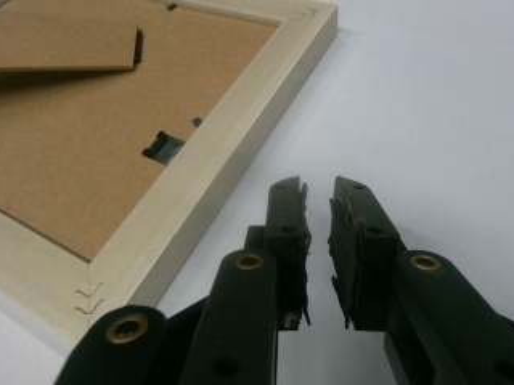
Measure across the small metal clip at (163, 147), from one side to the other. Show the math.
Real span ≈ 1.3 cm
Edge pixels: (154, 159), (172, 137)
Apparent span = √((172 - 154)² + (159 - 137)²) = 28 px
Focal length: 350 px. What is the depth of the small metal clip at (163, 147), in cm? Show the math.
Depth = focal length · real span / apparent span = 350 · 1.3 / 28 = 16.2 cm
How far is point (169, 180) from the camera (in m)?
0.14
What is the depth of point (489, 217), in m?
0.14
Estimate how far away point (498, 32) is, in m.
0.20
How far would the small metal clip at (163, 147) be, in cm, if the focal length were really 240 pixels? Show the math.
Depth = focal length · real span / apparent span = 240 · 1.3 / 28 = 11.1 cm
